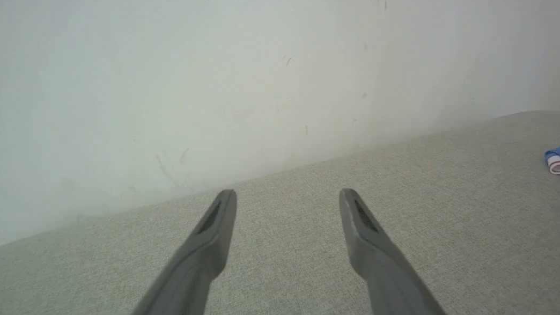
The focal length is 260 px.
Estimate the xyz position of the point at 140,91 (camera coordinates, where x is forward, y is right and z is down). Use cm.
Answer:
(39.3, -20.1, -9.6)

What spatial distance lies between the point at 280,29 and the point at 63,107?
0.326 m

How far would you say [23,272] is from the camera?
0.281 meters

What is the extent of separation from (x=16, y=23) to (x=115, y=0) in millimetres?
116

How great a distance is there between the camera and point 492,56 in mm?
548

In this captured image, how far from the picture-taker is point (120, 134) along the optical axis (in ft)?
1.369

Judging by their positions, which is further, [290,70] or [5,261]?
[290,70]

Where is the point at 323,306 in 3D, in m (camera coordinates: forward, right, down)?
(0.190, 0.032, 0.109)

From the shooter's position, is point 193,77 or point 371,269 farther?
point 193,77

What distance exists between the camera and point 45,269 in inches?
10.94

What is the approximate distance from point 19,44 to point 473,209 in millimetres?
548

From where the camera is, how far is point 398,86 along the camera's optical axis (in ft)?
1.703

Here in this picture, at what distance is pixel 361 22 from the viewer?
43.3cm

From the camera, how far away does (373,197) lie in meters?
0.286

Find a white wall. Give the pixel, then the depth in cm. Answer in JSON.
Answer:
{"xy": [223, 68], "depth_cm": 41.0}

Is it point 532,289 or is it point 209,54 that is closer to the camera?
point 532,289

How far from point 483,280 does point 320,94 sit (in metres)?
0.369

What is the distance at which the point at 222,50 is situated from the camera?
0.397 metres
